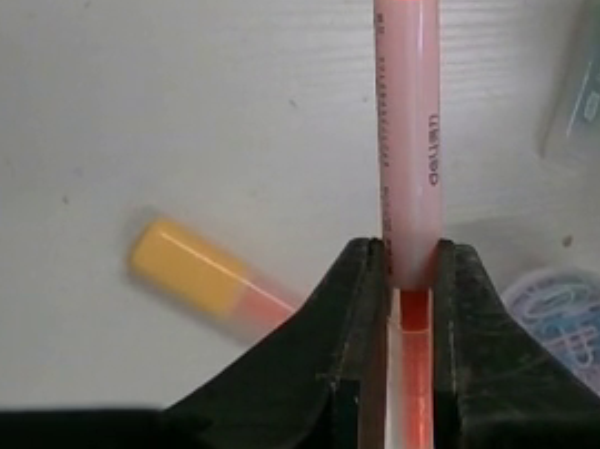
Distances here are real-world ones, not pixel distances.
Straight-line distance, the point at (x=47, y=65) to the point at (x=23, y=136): 3.0 cm.
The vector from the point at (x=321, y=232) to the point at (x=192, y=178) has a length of 5.7 cm.
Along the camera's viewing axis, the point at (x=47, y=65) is 37.0 cm out.
